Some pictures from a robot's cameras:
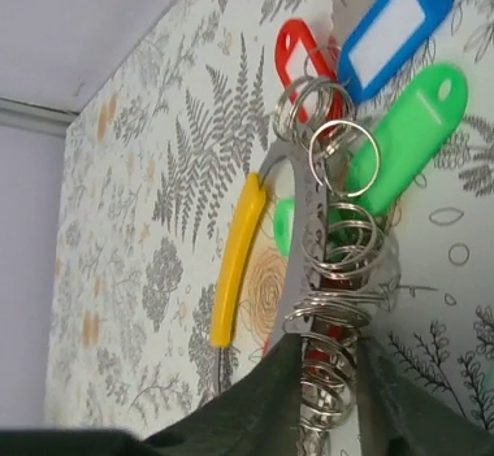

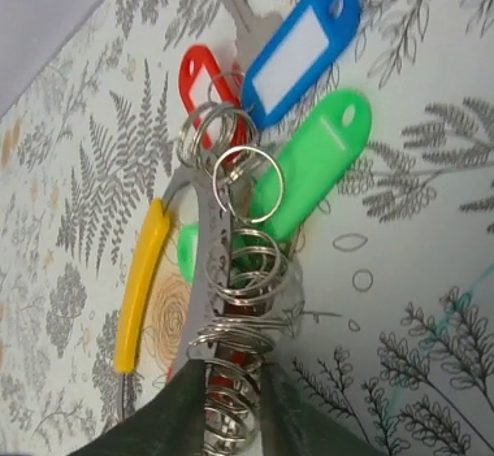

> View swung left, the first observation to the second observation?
no
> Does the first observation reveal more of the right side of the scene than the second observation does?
no
